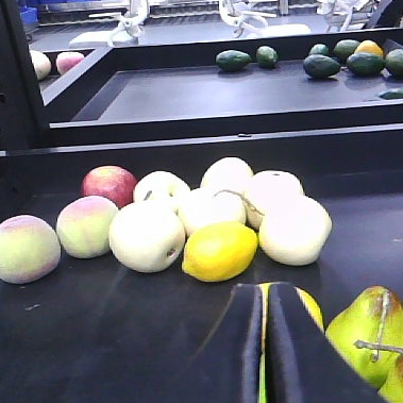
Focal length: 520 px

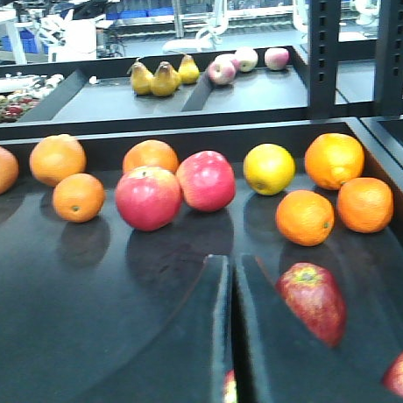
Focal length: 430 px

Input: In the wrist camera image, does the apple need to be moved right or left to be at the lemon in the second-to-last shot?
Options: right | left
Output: right
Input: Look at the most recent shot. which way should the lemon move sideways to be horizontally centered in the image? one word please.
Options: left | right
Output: left
